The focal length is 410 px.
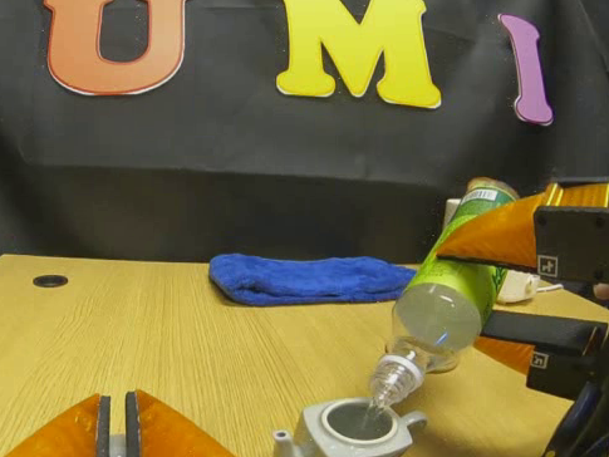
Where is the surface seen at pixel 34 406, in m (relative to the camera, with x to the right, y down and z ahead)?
(-0.180, 0.153, 0.215)

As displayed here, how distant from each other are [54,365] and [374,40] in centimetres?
80.2

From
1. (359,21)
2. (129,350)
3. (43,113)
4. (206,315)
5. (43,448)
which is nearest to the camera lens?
(43,448)

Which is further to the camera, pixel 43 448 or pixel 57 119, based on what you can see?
pixel 57 119

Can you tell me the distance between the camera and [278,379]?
343mm

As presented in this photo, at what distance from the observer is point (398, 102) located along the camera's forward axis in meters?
0.744

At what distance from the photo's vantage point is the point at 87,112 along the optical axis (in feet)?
2.066

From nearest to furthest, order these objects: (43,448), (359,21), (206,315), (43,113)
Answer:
(43,448) < (206,315) < (43,113) < (359,21)

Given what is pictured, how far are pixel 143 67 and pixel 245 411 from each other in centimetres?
67.2

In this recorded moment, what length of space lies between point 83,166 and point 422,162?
647 millimetres

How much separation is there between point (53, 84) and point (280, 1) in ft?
1.618

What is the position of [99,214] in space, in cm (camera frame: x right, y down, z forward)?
(-36.7, -3.1, 65.6)

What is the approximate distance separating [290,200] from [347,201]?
0.109 metres

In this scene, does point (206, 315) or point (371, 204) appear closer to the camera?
point (206, 315)

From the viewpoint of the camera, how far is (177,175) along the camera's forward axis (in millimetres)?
673

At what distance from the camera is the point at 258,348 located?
40.2cm

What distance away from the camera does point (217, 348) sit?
1.272 feet

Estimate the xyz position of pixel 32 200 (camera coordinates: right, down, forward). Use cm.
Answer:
(-50.3, -6.5, 62.2)

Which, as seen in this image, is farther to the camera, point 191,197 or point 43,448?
point 191,197

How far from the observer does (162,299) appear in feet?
1.659

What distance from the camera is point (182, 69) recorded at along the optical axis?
66.9 centimetres

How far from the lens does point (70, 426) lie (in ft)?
0.324

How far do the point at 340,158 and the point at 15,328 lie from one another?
0.609 metres
